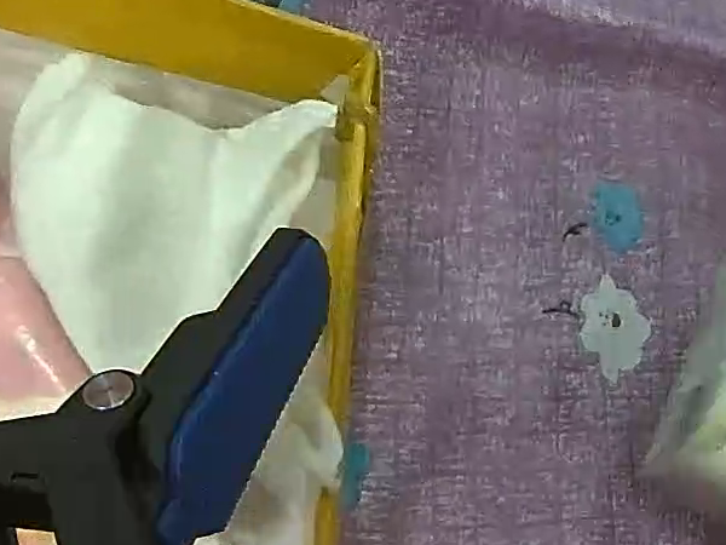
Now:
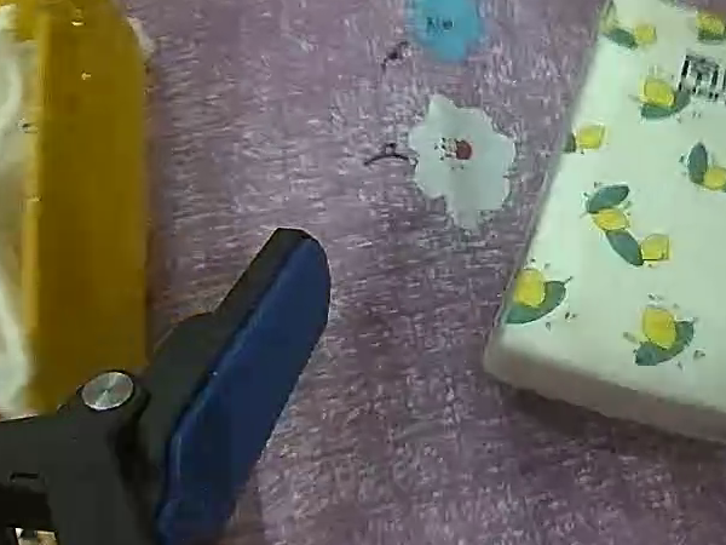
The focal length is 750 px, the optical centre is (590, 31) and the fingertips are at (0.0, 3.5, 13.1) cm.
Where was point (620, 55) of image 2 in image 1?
out of view
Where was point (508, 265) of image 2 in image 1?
[635, 412]
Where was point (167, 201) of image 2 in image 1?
[369, 292]
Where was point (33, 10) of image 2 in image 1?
[352, 118]
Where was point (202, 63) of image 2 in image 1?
[408, 177]
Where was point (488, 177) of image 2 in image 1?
[628, 346]
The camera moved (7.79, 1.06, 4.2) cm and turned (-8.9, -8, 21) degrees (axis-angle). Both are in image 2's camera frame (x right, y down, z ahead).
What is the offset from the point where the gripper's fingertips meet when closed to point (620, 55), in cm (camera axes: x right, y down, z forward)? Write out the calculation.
In image 1: out of view, so can't triangulate
Depth by eye: about 13.7 cm
Right of the camera = (x - centre x) * depth / focal length = (620 - 590) * 13.7 / 750 = 0.5 cm
Down from the camera = (y - centre y) * depth / focal length = (55 - 31) * 13.7 / 750 = 0.4 cm
From the fingertips = (right, down, depth) - fingertips = (0.5, 0.4, 13.7) - (0.0, 3.5, 13.1) = (0.5, -3.1, 0.6) cm
Between the fingers? no
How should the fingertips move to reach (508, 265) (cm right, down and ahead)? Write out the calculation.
In image 1: (635, 412)
Lens distortion: noticeable, but triangulation still works here
Without the rotation = (635, 412) rotated by (8.9, 8, -21) degrees = (844, 228)
Shift in x = 844 - 508 = 336 px
Pixels from centre = 844 - 590 = 254 px
Depth = (focal length * move right - pixels from centre * move ahead) / shift = (750 * 7.79 - 254 * 4.2) / 336 = (5842.5 - 1066.8) / 336 = 4775.7 / 336 = 14.2 cm
Right of the camera: about -1.6 cm
Down from the camera: about 4.6 cm
From the fingertips = (right, down, depth) - fingertips = (-1.6, 4.6, 14.2) - (0.0, 3.5, 13.1) = (-1.6, 1.1, 1.1) cm
Between the fingers? maybe
